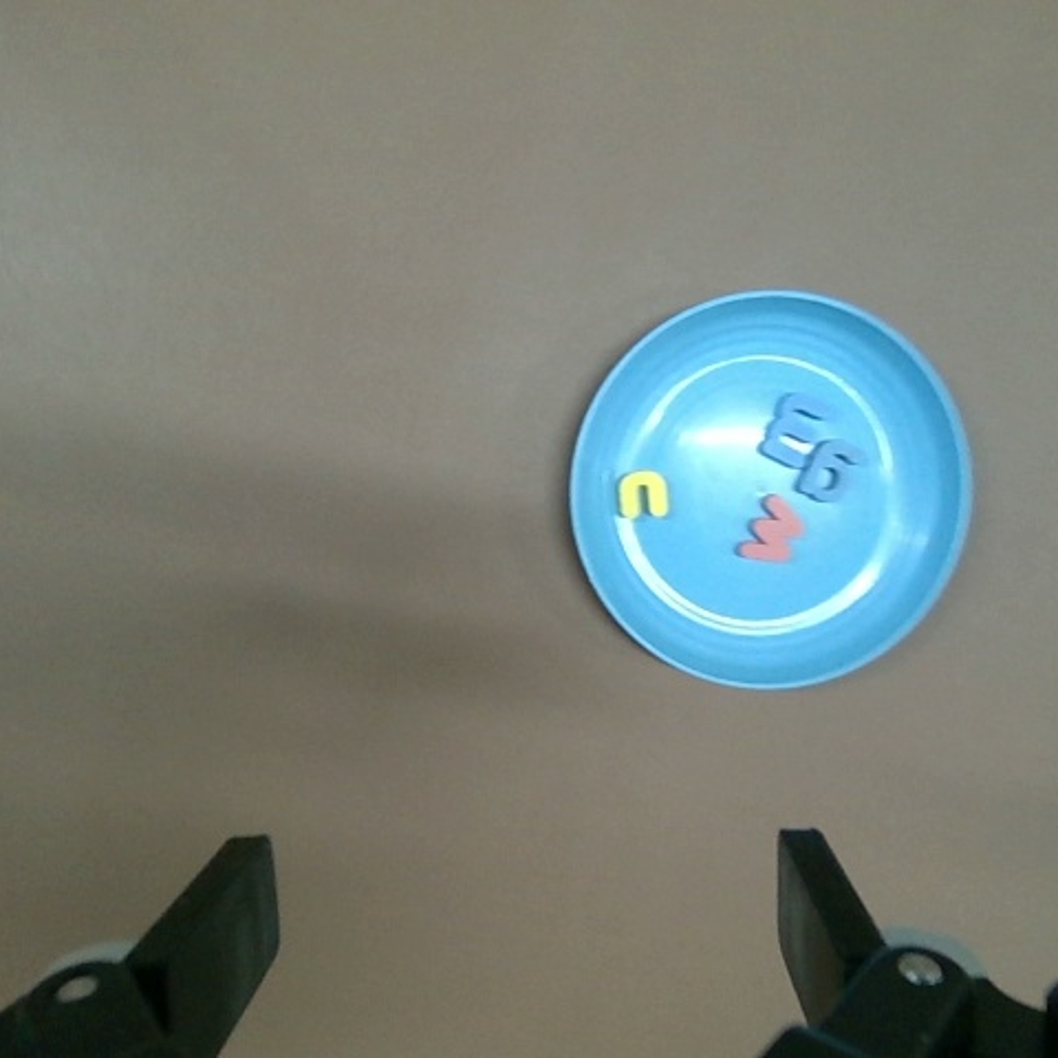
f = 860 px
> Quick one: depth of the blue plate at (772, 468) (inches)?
Approx. 17.2 inches.
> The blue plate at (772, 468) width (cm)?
Approx. 19.5 centimeters.
